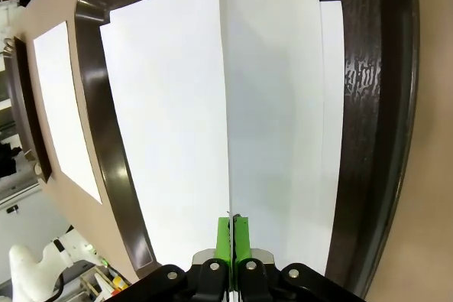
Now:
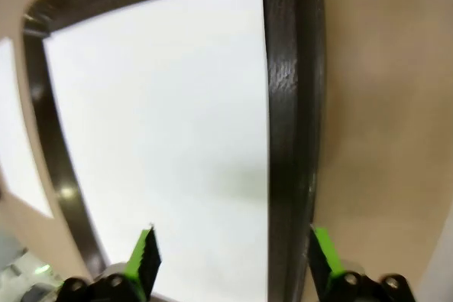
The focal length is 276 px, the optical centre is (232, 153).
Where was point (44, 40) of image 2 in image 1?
[101, 26]
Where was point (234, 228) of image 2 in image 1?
[289, 243]
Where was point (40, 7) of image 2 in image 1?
out of view
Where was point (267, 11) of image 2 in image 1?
[349, 8]
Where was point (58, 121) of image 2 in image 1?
[112, 109]
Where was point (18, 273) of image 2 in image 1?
[61, 249]
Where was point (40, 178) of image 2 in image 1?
[91, 162]
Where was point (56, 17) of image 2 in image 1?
[112, 3]
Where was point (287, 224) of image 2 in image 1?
[347, 247]
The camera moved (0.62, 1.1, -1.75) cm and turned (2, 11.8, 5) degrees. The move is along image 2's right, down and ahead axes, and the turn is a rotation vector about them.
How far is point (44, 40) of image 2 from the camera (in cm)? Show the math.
Match in image 1: (101, 26)
Lens distortion: too large to triangulate
Estimated depth ≈ 22.4 cm
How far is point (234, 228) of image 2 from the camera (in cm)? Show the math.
Match in image 1: (289, 243)
Lens distortion: too large to triangulate
Estimated depth ≈ 21.2 cm
